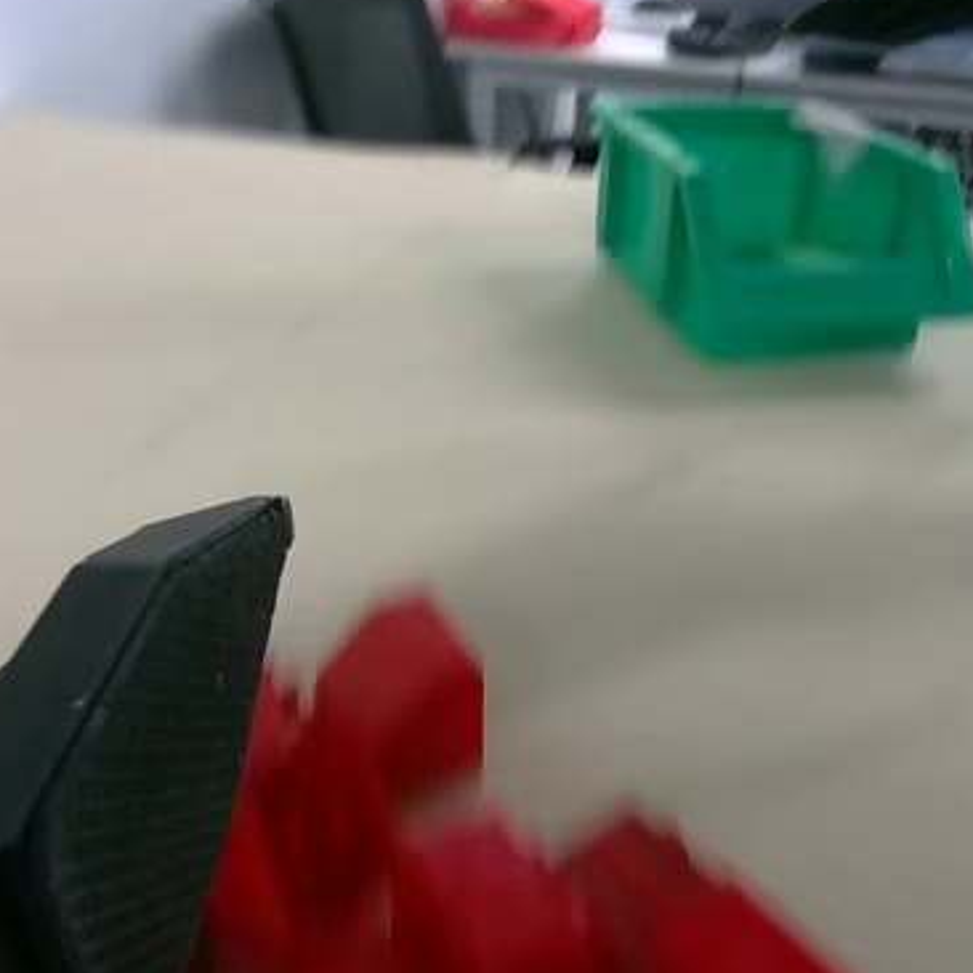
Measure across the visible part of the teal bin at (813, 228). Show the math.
True size ≈ 18.6 cm
Edges: (599, 233), (966, 225)
Size in pixels = √((966 - 599)² + (233 - 225)²) = 367 px
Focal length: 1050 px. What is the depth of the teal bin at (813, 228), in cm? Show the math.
Depth = focal length × true size / size in pixels = 1050 × 18.6 / 367 = 53.2 cm
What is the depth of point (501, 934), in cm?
15.4
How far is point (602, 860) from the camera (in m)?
0.18
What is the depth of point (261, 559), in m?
0.10
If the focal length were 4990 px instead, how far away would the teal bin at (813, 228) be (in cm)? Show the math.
Depth = focal length × true size / size in pixels = 4990 × 18.6 / 367 = 252.9 cm
